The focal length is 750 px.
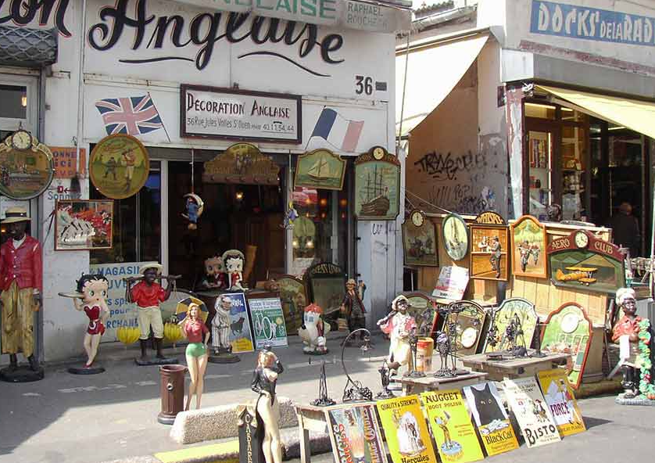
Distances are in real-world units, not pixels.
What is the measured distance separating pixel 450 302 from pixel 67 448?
683cm

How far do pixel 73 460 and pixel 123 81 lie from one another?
547cm

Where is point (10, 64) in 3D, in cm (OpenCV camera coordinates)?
(-381, -200, 890)

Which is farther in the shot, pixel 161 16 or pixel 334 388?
pixel 161 16

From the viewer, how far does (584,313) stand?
9.11m

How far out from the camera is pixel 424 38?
14.6 m

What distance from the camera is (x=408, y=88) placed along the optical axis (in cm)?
1416

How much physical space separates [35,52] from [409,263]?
264 inches

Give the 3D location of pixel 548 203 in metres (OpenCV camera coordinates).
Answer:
(4.16, -0.52, 14.34)

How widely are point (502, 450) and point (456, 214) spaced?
5.76 m

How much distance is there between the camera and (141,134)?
10.0 metres

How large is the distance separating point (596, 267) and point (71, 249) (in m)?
6.93

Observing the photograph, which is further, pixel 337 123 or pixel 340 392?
pixel 337 123

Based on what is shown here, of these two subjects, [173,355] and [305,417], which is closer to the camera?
[305,417]

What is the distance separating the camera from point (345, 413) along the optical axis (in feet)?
19.6

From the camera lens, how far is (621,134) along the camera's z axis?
16.4 metres

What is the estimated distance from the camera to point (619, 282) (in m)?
10.1

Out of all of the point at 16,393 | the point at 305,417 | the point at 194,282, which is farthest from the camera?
the point at 194,282

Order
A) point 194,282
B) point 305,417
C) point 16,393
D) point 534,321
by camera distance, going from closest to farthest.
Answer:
point 305,417
point 16,393
point 534,321
point 194,282

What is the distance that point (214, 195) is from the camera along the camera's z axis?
11960mm

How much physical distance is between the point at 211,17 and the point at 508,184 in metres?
5.85

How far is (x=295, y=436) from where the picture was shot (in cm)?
673

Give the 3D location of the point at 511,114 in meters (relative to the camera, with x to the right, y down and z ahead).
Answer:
(3.14, -2.00, 12.97)
